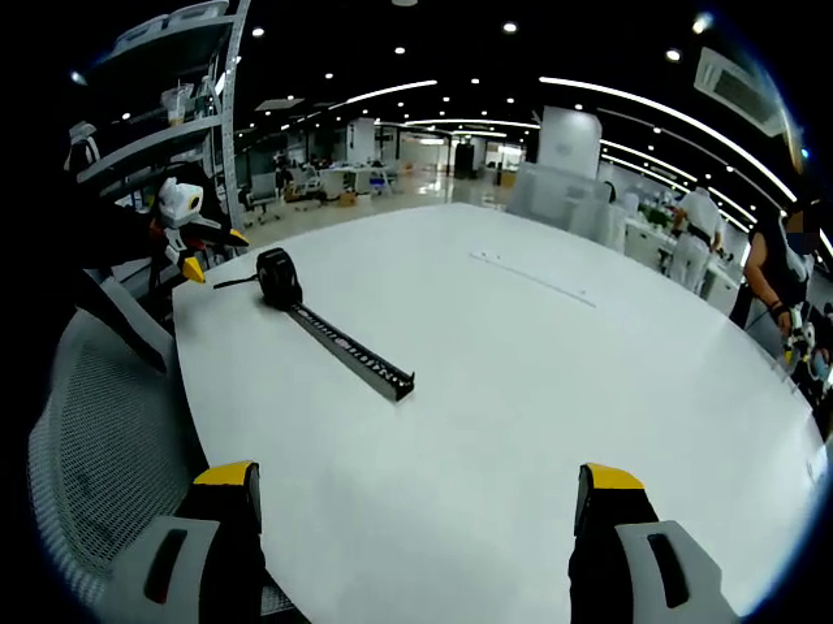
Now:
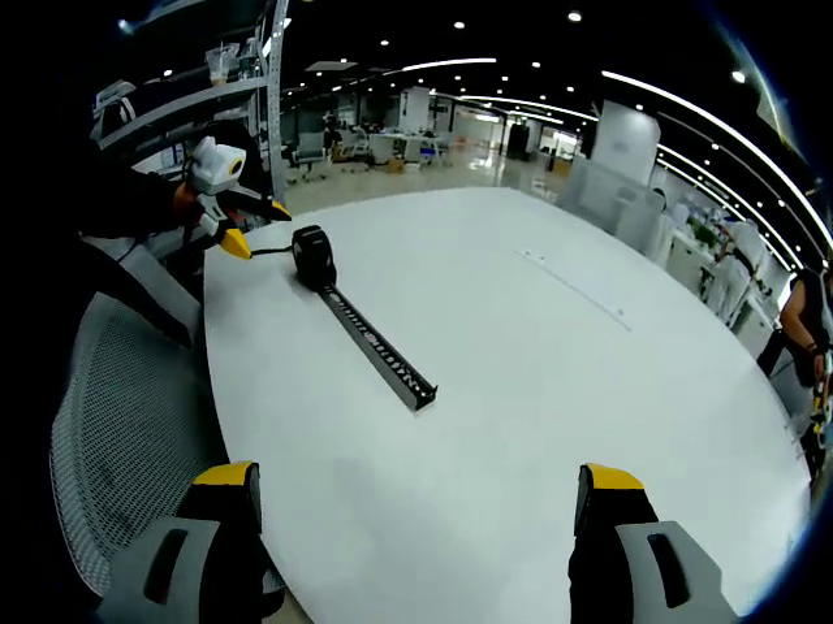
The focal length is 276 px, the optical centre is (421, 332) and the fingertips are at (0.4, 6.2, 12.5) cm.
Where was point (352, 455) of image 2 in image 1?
[337, 454]
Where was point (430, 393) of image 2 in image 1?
[408, 382]
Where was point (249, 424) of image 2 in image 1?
[229, 435]
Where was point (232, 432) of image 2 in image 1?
[212, 444]
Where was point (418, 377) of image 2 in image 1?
[394, 369]
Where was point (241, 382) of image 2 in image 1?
[218, 398]
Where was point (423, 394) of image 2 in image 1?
[401, 384]
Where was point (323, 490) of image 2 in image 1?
[313, 493]
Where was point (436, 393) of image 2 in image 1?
[414, 382]
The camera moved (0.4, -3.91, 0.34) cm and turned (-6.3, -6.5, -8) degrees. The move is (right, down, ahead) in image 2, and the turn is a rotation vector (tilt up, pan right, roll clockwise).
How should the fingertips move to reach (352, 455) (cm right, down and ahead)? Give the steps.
Same point in image 1: (337, 454)
Lens distortion: small
Corrected for the turn = (337, 454) rotated by (6.3, 6.5, 8) degrees = (360, 407)
Parallax in y = 407 - 455 = -48 px
Pixels from centre = 407 - 332 = 75 px
Depth = (focal length * move down - pixels from centre * move ahead) / parallax = (276 * (-3.91) - 75 * 0.34) / (-48) = (-1079.16 - 25.5) / (-48) = -1104.66 / (-48) = 23.0 cm
Right of the camera: about -6.4 cm
Down from the camera: about 11.4 cm
Offset = (right, down, depth) - fingertips = (-6.4, 11.4, 23.0) - (0.4, 6.2, 12.5) = (-6.8, 5.2, 10.5) cm
Would closing now pinch that exact spot? no
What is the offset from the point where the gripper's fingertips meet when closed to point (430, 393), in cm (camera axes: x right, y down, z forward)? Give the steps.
Same point in image 1: (408, 382)
Lens distortion: small
Corrected for the turn = (408, 382) rotated by (6.3, 6.5, 8) degrees = (435, 351)
Parallax in y = 351 - 393 = -42 px
Pixels from centre = 351 - 332 = 19 px
Depth = (focal length * move down - pixels from centre * move ahead) / parallax = (276 * (-3.91) - 19 * 0.34) / (-42) = (-1079.16 - 6.46) / (-42) = -1085.62 / (-42) = 25.8 cm
Right of the camera = (x - centre x) * depth / focal length = (430 - 421) * 25.8 / 276 = 0.8 cm
Down from the camera = (y - centre y) * depth / focal length = (393 - 332) * 25.8 / 276 = 5.7 cm
Offset = (right, down, depth) - fingertips = (0.8, 5.7, 25.8) - (0.4, 6.2, 12.5) = (0.4, -0.5, 13.3) cm
Would closing now pinch that exact spot? no
